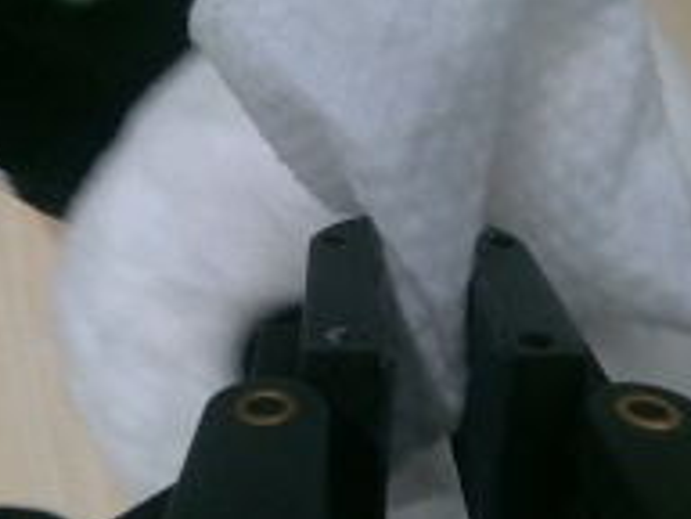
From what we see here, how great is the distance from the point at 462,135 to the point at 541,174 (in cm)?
1.8

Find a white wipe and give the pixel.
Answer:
(469, 63)

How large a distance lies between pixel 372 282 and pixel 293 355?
1.2 cm

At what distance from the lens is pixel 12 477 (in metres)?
0.203

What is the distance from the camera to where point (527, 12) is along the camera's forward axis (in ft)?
0.297

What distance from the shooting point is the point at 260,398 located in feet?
0.228

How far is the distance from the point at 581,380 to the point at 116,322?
2.82 inches

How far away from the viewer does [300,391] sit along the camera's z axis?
70 mm

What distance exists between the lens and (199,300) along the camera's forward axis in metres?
0.114

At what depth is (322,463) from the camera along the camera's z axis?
0.061m

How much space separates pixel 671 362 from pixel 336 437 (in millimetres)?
63

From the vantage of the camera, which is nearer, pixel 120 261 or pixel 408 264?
pixel 408 264

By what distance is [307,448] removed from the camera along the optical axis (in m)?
0.063

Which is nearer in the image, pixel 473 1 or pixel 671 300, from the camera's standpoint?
pixel 473 1

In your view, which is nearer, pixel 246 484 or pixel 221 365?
pixel 246 484

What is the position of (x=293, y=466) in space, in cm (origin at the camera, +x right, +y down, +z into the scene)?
(-0.4, 1.6, 6.1)

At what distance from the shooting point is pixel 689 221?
0.346 ft

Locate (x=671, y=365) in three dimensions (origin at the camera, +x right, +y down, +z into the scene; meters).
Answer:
(0.047, 0.015, 0.115)
